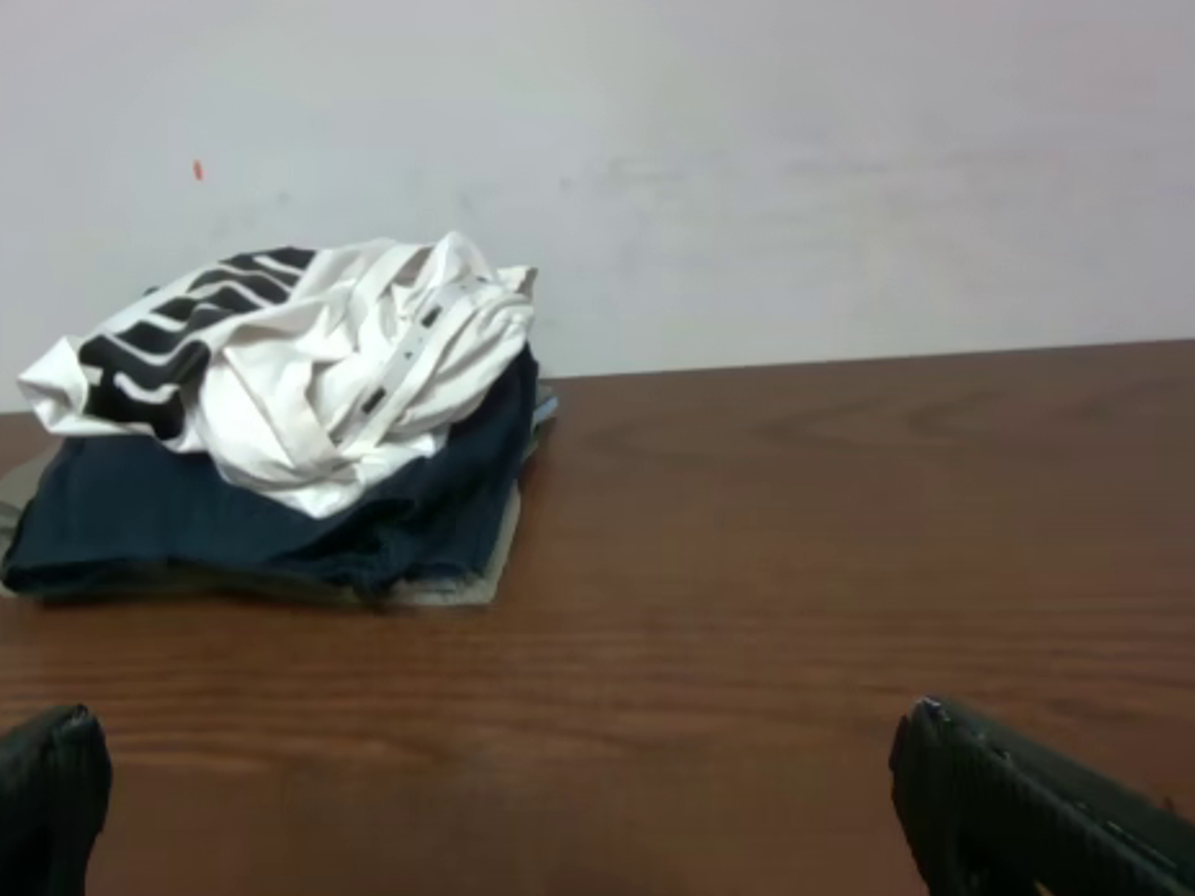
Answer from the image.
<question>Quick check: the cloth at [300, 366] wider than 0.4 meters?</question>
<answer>No.</answer>
